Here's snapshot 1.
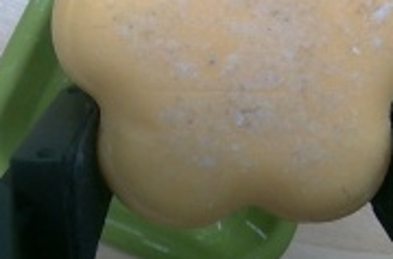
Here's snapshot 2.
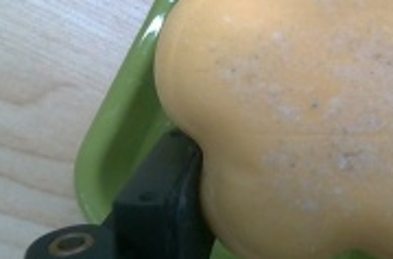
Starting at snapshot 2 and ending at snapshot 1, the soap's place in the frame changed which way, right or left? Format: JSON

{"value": "left"}

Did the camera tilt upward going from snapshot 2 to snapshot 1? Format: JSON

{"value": "no"}

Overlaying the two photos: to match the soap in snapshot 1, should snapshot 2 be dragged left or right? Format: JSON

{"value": "left"}

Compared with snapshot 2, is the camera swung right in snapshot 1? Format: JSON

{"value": "yes"}

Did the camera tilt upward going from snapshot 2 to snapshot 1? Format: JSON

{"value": "no"}

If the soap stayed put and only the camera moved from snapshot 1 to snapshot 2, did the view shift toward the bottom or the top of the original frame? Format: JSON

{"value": "the top"}

